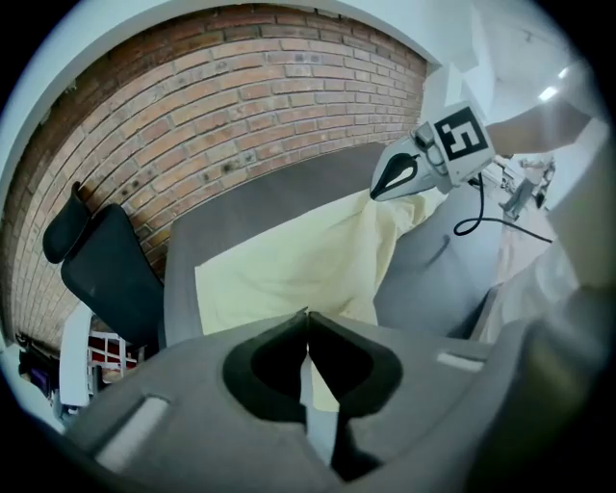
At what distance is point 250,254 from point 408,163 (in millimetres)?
359

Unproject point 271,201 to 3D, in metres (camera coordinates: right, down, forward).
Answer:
(-0.114, -0.131, 0.448)

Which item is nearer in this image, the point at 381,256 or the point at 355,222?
the point at 381,256

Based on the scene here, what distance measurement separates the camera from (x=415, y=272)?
250 mm

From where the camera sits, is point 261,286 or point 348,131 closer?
point 261,286

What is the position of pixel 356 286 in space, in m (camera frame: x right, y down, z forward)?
(0.089, 0.079, 0.251)

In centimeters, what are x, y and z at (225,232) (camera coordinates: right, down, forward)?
(-23.5, -2.9, 38.5)

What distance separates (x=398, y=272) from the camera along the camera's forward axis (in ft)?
0.838

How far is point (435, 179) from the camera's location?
154 mm

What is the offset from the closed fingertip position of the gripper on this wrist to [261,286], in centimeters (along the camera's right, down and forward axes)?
(-9.9, 3.2, 16.1)

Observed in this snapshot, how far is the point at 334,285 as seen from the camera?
0.258m

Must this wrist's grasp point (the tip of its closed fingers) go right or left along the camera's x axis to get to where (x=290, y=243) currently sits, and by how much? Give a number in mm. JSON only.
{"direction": "left", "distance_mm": 48}

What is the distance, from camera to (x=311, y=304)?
0.240 meters

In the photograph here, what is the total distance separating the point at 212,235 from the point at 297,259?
279mm

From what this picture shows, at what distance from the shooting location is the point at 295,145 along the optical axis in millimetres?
580

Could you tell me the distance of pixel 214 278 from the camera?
290 millimetres

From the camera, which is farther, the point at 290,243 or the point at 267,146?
the point at 267,146

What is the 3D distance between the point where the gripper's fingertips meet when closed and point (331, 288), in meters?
0.152

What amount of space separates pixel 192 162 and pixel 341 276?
613 millimetres

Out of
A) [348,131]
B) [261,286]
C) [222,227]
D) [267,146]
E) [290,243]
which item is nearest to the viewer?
[261,286]

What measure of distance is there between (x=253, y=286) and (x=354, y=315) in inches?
7.67

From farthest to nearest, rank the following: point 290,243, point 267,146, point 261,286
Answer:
point 267,146, point 290,243, point 261,286

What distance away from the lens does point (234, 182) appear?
1.783 ft

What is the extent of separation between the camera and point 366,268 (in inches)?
10.64

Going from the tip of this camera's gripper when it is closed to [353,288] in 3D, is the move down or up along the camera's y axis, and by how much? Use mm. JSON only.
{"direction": "down", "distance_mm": 29}

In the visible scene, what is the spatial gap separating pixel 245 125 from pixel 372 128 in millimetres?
726

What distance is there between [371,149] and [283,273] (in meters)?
0.813
